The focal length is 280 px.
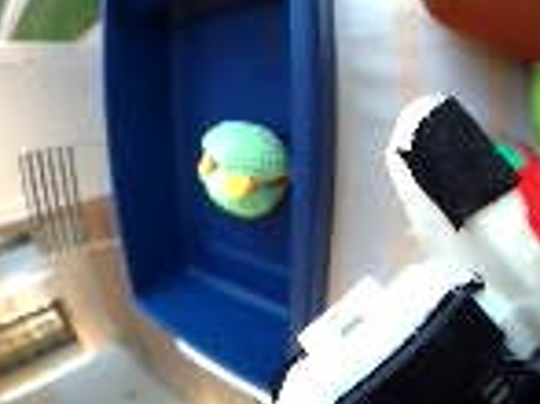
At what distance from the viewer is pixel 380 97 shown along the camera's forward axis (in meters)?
0.20

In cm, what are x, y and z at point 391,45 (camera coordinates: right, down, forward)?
(9.7, -11.6, 18.4)

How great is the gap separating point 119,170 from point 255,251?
179 mm

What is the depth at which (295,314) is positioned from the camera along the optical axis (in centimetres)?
18.8

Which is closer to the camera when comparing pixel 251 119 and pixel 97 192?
pixel 251 119

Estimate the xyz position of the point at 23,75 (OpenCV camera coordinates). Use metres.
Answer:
(-1.126, -0.518, 0.892)

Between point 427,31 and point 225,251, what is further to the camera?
point 225,251

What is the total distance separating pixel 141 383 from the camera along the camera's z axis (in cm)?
326.0

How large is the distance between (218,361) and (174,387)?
11.512 ft

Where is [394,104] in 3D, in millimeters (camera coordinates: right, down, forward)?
(99, -72, 199)

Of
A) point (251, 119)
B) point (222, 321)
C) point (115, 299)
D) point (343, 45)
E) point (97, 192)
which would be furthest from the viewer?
point (115, 299)

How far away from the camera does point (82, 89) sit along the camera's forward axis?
113.7 centimetres

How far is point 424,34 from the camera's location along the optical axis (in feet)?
0.55

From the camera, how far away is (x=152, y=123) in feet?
1.00

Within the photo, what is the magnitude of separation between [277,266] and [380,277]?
4.37 inches

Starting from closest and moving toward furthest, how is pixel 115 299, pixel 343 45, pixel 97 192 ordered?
pixel 343 45
pixel 97 192
pixel 115 299

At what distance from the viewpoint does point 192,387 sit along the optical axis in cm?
259.4

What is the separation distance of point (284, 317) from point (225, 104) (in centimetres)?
25.0

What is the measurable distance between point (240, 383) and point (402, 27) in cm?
54.4

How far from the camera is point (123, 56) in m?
0.25

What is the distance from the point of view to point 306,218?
161 millimetres

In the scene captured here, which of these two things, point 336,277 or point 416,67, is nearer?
point 416,67

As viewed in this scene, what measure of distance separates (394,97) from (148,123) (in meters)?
0.26
